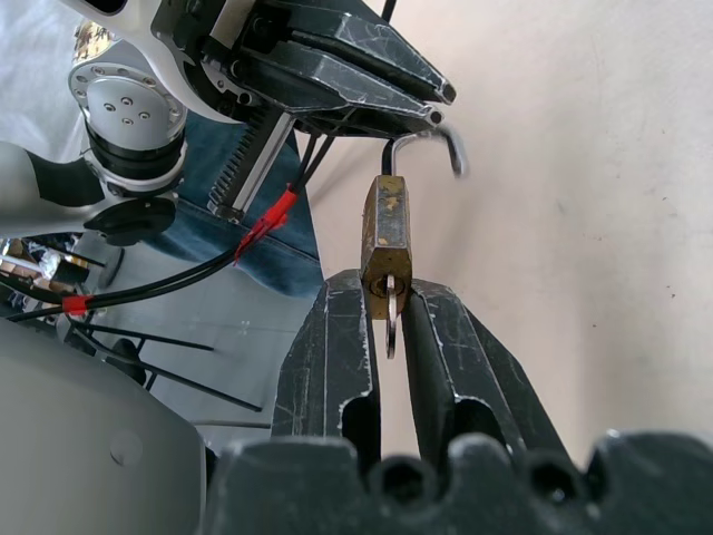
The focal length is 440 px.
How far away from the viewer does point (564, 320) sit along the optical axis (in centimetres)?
16.5

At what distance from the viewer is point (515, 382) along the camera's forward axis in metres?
0.066

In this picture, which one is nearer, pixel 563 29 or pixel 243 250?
pixel 563 29

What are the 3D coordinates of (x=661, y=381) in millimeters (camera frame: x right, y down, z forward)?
(98, 35, 138)

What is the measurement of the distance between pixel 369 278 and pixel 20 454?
181 mm

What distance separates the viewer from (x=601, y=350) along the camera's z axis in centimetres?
15.3

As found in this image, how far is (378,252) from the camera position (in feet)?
0.294

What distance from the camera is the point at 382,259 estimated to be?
9.0 centimetres

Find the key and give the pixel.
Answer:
(390, 324)

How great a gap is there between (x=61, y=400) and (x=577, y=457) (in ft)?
0.728

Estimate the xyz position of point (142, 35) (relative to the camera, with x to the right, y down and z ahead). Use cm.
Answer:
(-6.7, -7.5, 13.9)

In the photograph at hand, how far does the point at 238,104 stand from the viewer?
159 mm

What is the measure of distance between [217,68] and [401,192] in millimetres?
88

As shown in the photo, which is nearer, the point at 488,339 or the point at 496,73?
the point at 488,339

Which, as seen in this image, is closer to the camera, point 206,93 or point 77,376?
point 206,93

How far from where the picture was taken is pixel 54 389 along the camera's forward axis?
0.684ft

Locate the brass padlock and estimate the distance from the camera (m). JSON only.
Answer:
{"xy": [386, 229], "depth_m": 0.092}

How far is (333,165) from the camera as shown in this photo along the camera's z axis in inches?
12.55
